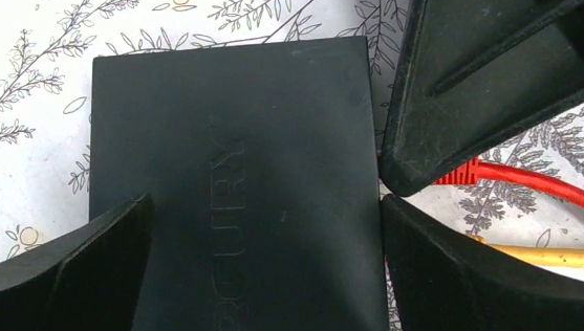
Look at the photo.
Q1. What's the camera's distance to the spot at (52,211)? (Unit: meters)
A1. Around 0.18m.

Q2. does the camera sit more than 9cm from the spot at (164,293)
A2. Yep.

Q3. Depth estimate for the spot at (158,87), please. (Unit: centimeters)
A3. Around 16cm.

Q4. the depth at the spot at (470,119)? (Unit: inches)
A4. Around 5in.

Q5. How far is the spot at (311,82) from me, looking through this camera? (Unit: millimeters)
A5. Around 153mm.

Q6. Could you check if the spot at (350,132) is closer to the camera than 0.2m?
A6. Yep.

